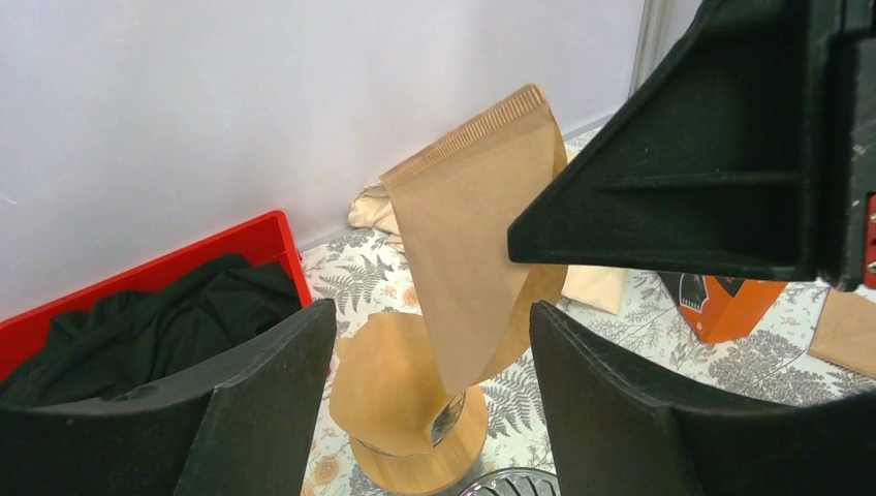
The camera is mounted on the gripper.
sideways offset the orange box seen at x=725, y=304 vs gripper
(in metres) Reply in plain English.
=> Around 0.303 meters right.
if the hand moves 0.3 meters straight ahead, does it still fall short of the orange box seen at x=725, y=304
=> no
